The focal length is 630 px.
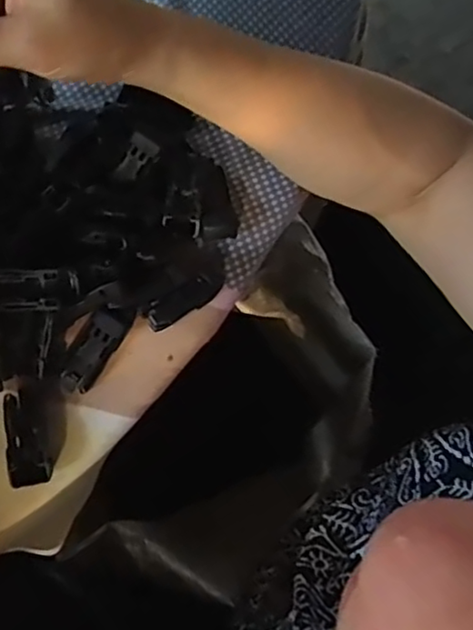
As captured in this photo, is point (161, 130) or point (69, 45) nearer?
point (69, 45)

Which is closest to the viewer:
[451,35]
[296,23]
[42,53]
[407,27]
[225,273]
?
[42,53]

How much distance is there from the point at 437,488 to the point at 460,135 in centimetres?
19.0

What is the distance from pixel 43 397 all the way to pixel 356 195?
0.210m

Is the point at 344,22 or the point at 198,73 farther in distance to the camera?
the point at 344,22

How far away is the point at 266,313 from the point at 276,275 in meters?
0.054

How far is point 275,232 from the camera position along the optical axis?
0.373 metres

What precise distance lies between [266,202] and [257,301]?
262 millimetres

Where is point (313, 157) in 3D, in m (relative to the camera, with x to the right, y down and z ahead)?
(0.043, -0.088, 0.350)

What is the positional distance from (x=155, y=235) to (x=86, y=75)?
0.102m

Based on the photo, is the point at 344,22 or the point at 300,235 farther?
the point at 300,235

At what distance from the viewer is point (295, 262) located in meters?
0.597

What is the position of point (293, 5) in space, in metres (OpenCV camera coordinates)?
(0.039, -0.206, 0.404)

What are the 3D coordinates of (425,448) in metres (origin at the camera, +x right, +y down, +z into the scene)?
(0.100, 0.070, 0.362)

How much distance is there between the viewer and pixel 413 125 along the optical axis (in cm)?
35.1

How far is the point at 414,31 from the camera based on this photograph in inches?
55.29

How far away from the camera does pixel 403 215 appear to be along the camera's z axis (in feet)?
1.243

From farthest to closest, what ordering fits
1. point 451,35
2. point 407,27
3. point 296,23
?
point 407,27, point 451,35, point 296,23

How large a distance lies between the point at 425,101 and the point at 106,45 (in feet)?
0.632

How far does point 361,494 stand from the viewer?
0.414m

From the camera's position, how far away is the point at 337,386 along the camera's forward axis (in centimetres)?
68.9

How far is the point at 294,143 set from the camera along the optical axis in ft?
1.127

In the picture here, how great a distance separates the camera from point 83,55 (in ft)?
0.849
